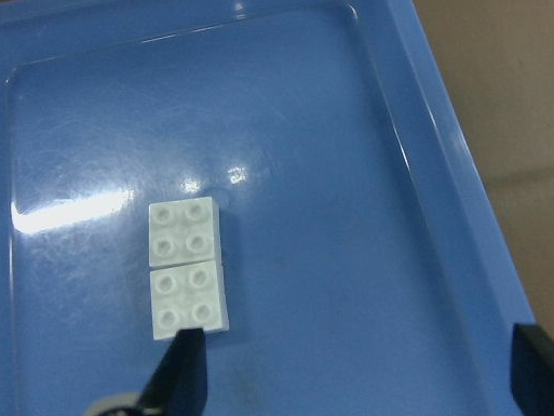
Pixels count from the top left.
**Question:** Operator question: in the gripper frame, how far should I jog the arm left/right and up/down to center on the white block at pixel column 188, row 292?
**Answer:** 8.2 centimetres left, 2.3 centimetres down

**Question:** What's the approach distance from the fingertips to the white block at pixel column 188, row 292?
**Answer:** 10.4 centimetres

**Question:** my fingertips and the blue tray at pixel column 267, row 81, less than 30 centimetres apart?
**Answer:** Yes

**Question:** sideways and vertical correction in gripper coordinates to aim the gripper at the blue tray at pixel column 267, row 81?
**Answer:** 4.7 centimetres left, 9.2 centimetres up

